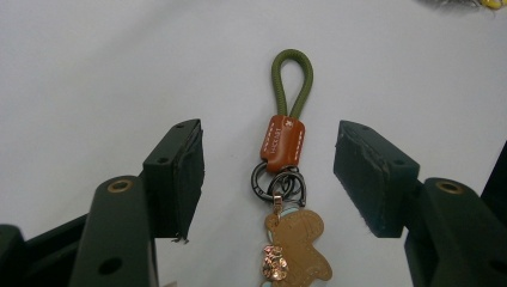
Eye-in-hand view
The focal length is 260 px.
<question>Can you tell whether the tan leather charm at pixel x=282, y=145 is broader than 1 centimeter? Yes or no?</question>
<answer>Yes</answer>
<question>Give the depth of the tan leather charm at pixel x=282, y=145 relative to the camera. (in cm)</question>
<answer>Somewhere near 17 centimeters.</answer>
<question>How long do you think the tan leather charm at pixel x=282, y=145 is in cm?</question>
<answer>4 centimeters or so.</answer>
